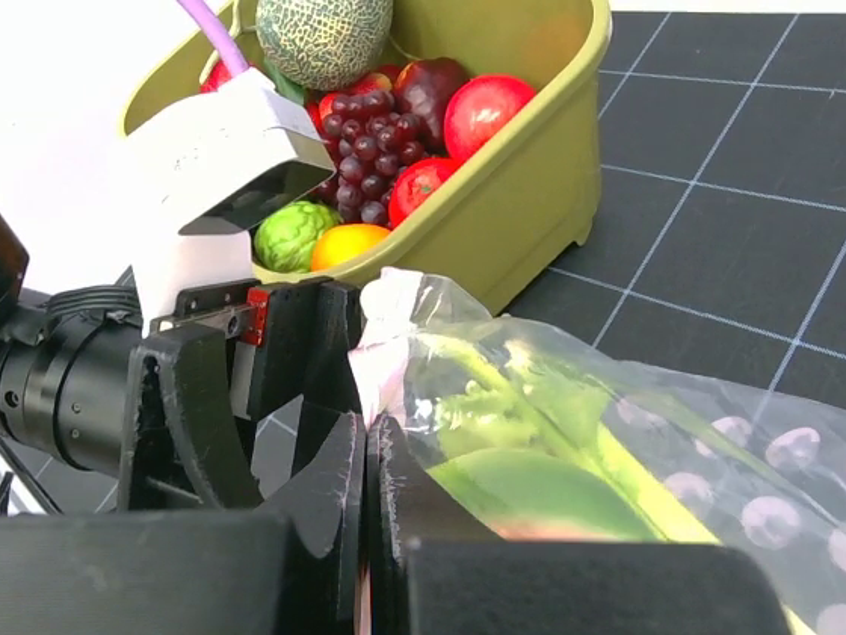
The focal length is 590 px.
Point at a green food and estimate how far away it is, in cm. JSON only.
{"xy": [321, 44], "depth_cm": 47.1}
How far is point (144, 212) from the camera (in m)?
0.167
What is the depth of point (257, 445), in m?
0.495
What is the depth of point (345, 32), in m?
0.467
